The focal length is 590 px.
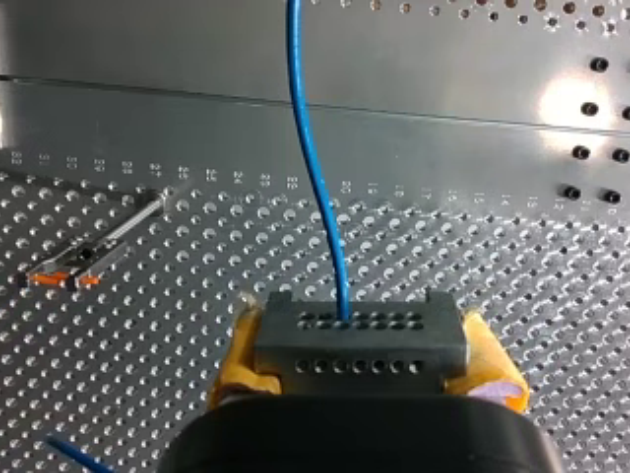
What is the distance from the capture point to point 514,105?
0.416 metres

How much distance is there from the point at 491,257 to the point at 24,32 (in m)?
0.368

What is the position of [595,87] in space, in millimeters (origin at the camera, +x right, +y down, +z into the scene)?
(197, -104, 410)

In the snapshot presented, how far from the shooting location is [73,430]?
0.511m

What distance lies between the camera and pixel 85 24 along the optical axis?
418mm

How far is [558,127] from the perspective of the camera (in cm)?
41.9

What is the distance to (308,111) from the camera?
1.396 ft

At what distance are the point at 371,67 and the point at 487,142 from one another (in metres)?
0.099

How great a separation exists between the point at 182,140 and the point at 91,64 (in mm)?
78

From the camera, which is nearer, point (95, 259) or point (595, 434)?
point (95, 259)

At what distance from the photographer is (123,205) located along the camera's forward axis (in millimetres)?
453

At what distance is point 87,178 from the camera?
448 millimetres

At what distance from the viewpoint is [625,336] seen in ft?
1.517

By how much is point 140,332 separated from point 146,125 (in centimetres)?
16.3

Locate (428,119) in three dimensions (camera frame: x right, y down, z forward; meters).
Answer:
(0.081, -0.084, 0.423)

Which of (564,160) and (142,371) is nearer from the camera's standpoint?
(564,160)

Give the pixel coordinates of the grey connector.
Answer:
(361,337)

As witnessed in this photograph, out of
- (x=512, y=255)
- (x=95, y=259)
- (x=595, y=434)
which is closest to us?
(x=95, y=259)
